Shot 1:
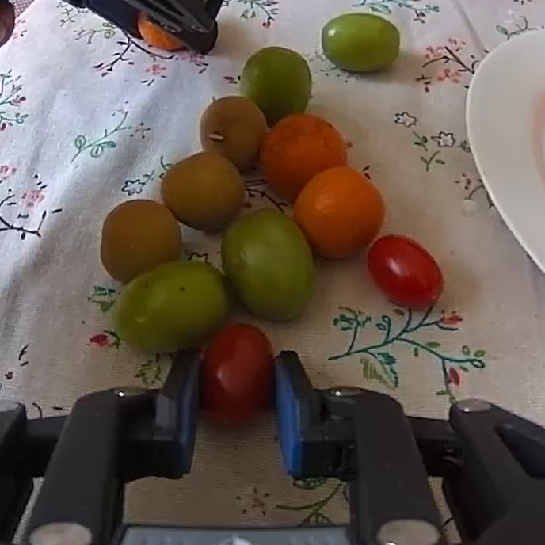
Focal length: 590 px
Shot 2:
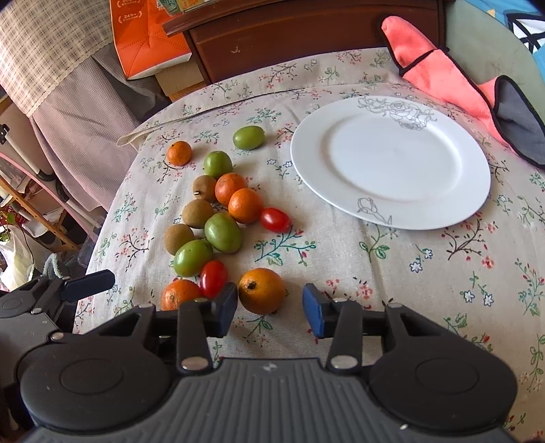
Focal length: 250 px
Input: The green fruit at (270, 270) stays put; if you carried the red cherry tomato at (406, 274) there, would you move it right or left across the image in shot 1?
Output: left
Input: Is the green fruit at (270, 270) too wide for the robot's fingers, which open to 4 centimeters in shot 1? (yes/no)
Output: no
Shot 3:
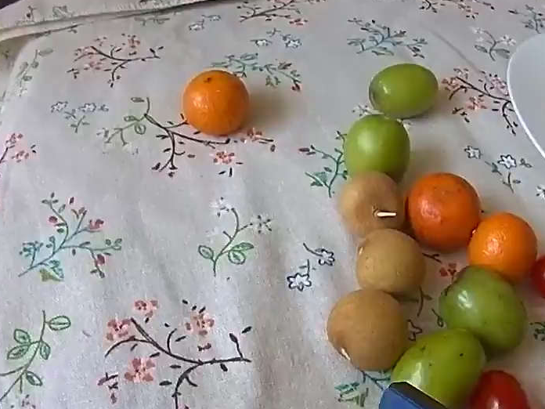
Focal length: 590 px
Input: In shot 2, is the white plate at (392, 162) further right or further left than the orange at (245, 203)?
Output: right
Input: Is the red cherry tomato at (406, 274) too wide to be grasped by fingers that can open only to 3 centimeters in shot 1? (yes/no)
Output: no
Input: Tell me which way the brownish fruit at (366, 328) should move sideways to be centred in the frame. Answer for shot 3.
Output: left
